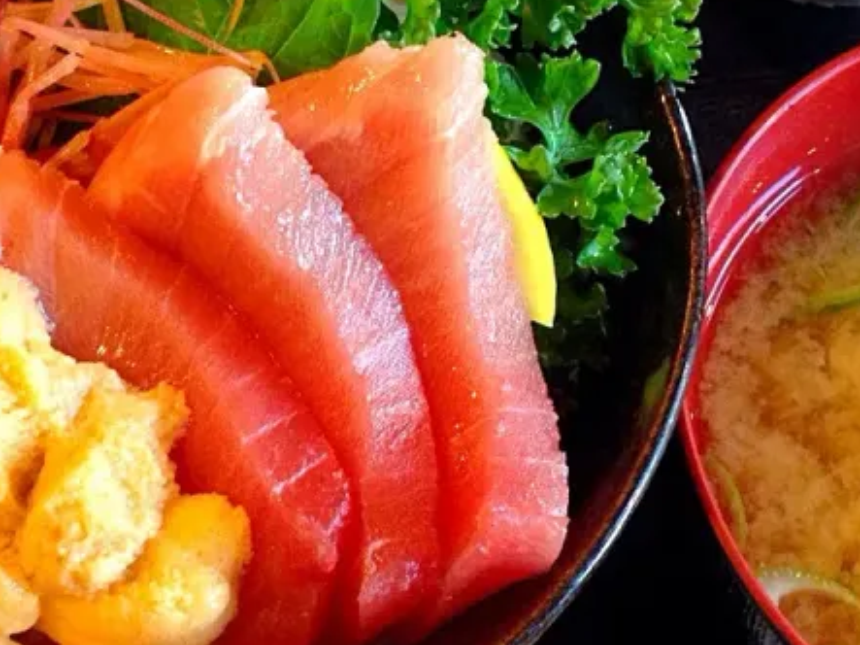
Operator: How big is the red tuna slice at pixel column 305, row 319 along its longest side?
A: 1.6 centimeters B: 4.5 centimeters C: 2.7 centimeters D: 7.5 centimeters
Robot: D
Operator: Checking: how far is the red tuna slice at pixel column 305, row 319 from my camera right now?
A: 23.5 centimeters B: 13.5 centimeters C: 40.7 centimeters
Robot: A
